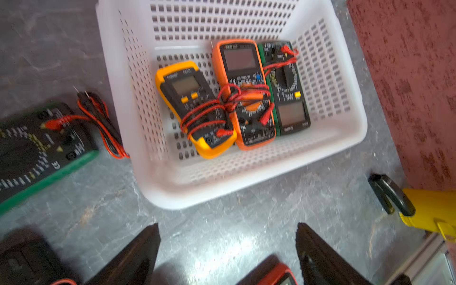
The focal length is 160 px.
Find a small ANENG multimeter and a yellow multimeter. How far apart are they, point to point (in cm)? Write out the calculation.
Small ANENG multimeter: at (290, 112), depth ≈ 30.8 cm
Yellow multimeter: at (182, 86), depth ≈ 23.7 cm
Difference across the image ≈ 18.9 cm
Depth difference = 30.8 − 23.7 = 7.1 cm
Straight-line distance = √(difference across the image² + depth difference²) = √(18.9² + 7.1²) = 20.2 cm
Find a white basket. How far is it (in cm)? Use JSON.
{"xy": [155, 34], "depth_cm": 24.3}
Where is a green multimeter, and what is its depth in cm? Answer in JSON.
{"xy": [41, 154], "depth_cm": 18.7}
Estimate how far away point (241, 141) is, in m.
0.26
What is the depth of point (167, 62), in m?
0.27
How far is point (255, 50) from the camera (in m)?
0.28
